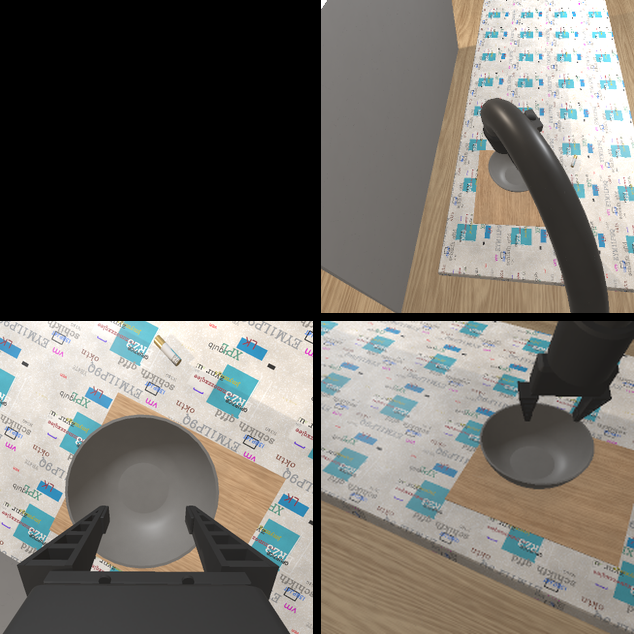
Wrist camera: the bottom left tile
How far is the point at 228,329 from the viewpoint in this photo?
0.240 meters

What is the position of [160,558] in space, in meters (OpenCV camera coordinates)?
(0.004, 0.093, 0.201)

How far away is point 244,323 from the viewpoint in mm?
240

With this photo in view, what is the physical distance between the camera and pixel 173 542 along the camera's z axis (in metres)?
0.214

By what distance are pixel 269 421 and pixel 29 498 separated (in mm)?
353

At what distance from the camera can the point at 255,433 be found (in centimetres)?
24.5

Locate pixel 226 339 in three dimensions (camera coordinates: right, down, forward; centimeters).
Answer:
(9.2, -18.3, 24.1)

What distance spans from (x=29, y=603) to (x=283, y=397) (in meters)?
0.318

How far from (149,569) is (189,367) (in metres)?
0.285

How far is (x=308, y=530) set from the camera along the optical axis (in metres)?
0.250

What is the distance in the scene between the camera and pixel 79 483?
0.679 ft

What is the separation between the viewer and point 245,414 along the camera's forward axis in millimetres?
244

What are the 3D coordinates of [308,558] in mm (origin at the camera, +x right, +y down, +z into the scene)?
(204, 109, 251)

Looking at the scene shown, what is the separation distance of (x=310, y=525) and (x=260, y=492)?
0.078 meters

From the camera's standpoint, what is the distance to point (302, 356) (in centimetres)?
24.2

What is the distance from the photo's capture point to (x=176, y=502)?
0.239 metres
